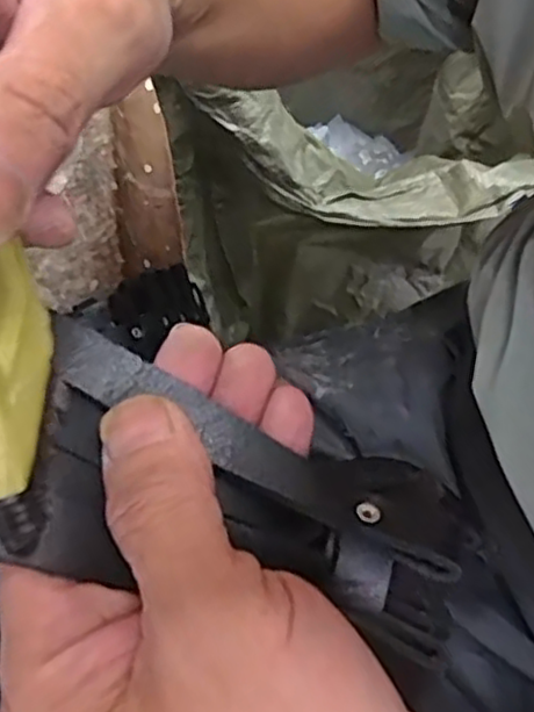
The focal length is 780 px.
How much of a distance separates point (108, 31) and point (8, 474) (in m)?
0.091

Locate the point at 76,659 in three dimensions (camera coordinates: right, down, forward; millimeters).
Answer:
(-36, 55, 154)

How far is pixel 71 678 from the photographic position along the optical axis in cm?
15.2

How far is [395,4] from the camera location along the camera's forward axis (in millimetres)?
342

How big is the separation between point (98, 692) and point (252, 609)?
3.3 cm

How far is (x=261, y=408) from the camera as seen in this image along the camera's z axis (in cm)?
20.3

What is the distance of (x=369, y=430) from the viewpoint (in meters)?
0.462

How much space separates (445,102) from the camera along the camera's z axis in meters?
0.725

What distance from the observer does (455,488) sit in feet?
1.469

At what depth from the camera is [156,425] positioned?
0.594 ft

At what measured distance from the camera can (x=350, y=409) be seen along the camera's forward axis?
473mm

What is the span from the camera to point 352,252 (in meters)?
0.794

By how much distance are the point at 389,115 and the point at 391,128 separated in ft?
0.054

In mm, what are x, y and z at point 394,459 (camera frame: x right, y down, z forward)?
(71, 55, 461)

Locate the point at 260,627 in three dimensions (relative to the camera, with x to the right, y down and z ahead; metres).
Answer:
(-0.001, 0.045, 0.142)
